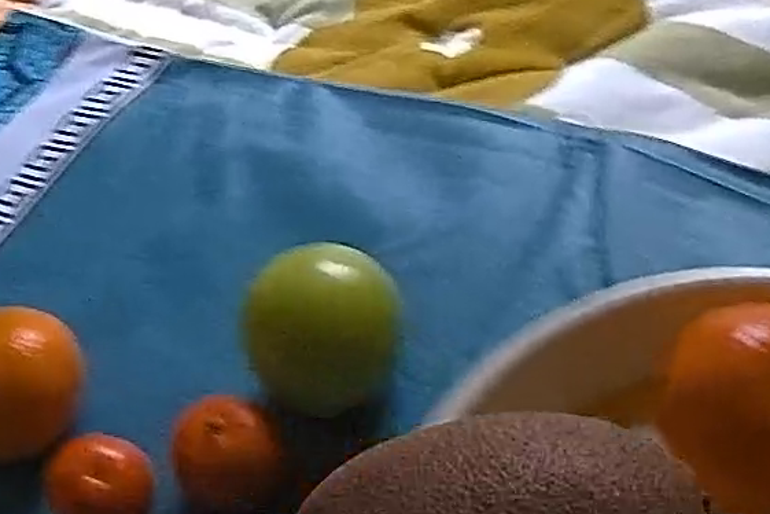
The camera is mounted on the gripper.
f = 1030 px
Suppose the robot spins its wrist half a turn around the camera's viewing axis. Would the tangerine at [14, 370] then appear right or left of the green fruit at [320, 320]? Right
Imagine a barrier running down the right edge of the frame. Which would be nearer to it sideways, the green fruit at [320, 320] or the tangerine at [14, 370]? The green fruit
